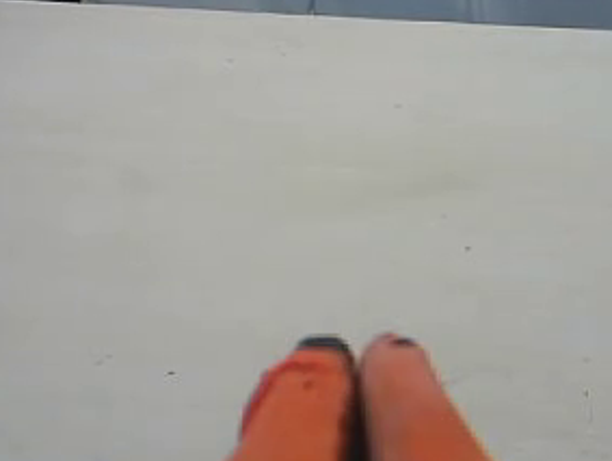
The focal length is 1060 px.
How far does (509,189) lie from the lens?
51.4cm

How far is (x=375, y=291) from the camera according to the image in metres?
0.45

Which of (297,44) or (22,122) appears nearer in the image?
(22,122)

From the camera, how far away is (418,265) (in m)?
0.47

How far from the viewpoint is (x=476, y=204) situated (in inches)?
19.86

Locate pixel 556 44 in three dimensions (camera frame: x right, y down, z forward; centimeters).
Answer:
(15.6, -11.5, 64.9)

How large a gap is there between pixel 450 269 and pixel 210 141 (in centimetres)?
16.1

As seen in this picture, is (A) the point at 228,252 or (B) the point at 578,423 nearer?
(B) the point at 578,423

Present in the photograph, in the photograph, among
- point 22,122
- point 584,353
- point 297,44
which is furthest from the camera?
point 297,44

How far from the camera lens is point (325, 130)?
56.6 cm

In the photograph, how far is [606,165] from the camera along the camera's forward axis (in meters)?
0.53

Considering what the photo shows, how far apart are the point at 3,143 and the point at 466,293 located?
0.854 feet

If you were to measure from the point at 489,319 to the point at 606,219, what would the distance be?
0.10m

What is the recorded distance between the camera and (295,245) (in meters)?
0.48

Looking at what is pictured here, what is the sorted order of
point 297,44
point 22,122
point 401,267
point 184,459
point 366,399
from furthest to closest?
point 297,44, point 22,122, point 401,267, point 184,459, point 366,399

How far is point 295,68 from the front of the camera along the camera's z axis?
0.63m

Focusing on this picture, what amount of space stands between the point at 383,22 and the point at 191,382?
346 millimetres

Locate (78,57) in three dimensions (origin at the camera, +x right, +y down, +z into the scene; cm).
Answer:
(-13.8, -10.6, 64.8)

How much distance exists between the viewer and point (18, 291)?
1.508 ft

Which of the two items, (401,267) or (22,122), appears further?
(22,122)

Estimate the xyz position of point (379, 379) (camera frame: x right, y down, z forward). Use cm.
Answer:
(0.7, 1.4, 10.6)

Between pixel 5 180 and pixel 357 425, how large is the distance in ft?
1.52

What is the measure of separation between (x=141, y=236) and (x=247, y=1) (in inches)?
14.99
